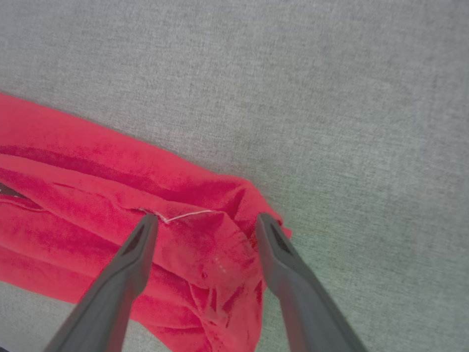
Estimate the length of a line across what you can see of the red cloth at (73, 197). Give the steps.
Physical size ~ 12.5 cm
Opposite edges: (39, 293), (100, 126)
Size in the image = sqrt((100 - 39)**2 + (293 - 126)**2) = 178 px
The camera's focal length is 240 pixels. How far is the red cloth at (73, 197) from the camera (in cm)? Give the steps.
Distance from the camera = focal length * physical size / size in the image = 240 * 12.5 / 178 = 16.9 cm
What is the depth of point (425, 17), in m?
0.134
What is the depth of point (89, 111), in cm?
17.3
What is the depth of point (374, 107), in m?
0.136
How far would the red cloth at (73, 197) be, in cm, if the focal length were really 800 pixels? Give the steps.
Distance from the camera = focal length * physical size / size in the image = 800 * 12.5 / 178 = 56.2 cm
